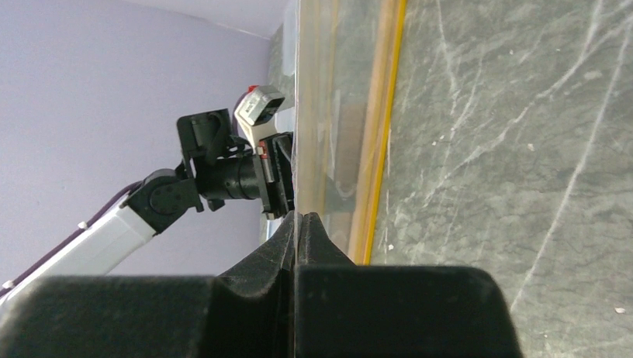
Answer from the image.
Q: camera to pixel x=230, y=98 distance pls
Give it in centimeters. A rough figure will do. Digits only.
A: 83
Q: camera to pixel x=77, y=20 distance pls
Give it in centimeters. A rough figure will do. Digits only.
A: 70
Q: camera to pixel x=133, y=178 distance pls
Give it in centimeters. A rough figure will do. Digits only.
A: 73
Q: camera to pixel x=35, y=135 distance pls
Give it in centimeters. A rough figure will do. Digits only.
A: 66
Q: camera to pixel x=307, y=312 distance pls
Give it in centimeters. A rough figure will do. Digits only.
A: 3
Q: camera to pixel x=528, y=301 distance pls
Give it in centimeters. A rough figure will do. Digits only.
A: 23
